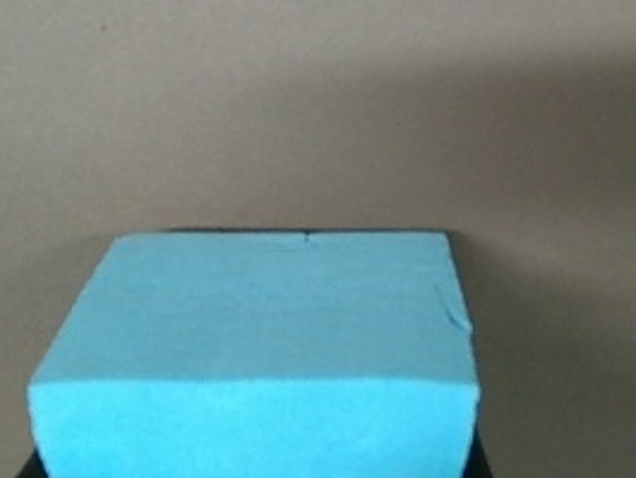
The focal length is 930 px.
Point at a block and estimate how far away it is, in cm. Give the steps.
Location: (258, 399)
Opposite edges: (42, 457), (466, 457)
Size in pixels = 466 - 42 = 424 px
Actual size ≈ 5.8 cm
Distance = focal length × actual size / size in pixels = 930 × 5.8 / 424 = 12.7 cm
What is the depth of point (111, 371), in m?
0.124
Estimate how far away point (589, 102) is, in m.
0.180
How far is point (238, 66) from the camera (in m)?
0.190
